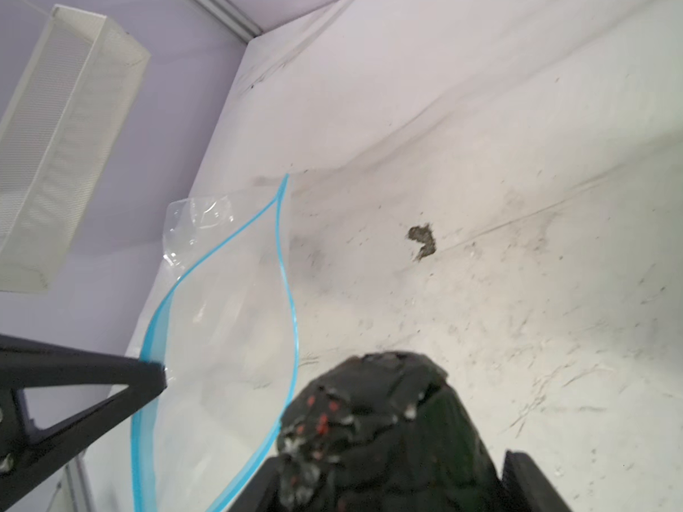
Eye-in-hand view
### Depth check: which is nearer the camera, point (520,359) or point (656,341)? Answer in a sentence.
Weighing point (520,359) against point (656,341) for camera distance, the nearer is point (656,341).

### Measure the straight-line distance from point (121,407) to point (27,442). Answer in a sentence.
The vector from point (121,407) to point (27,442) has a length of 0.039 meters.

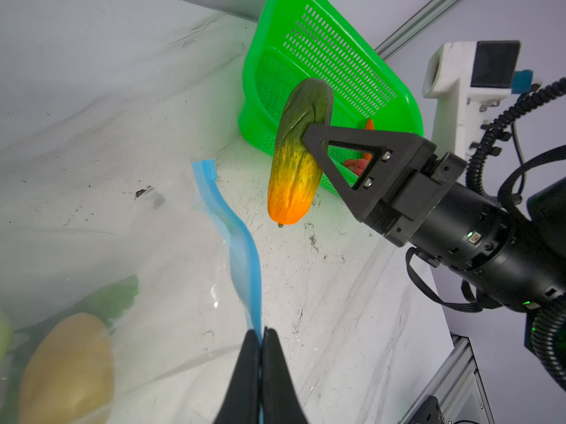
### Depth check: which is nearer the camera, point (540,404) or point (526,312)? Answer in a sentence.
Weighing point (540,404) against point (526,312) for camera distance, the nearer is point (526,312).

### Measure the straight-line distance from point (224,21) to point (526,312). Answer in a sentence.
The vector from point (224,21) to point (526,312) has a length of 0.489 meters.

